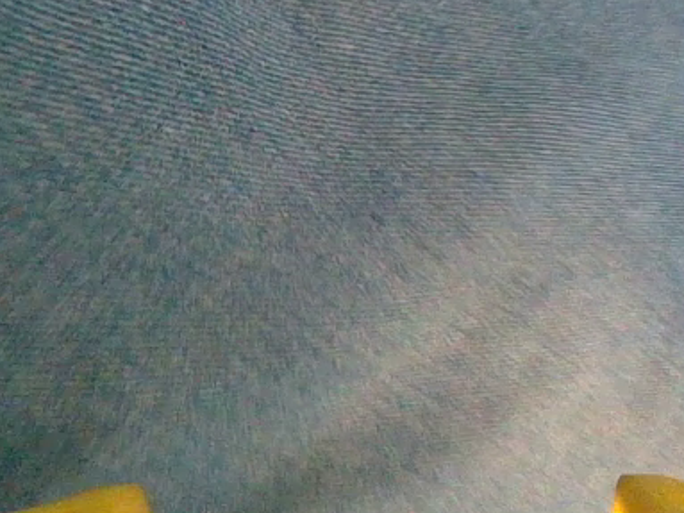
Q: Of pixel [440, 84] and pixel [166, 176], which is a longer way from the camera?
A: Pixel [440, 84].
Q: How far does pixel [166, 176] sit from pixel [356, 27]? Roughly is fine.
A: 2 inches.
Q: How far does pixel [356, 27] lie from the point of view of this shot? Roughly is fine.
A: 5 inches.
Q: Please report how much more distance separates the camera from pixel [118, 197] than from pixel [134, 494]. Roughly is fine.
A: 1 inch.
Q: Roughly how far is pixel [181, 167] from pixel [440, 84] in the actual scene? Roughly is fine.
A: 2 inches.
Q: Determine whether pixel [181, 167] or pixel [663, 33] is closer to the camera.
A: Pixel [181, 167].
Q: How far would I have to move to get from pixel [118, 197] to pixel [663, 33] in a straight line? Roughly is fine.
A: 5 inches.
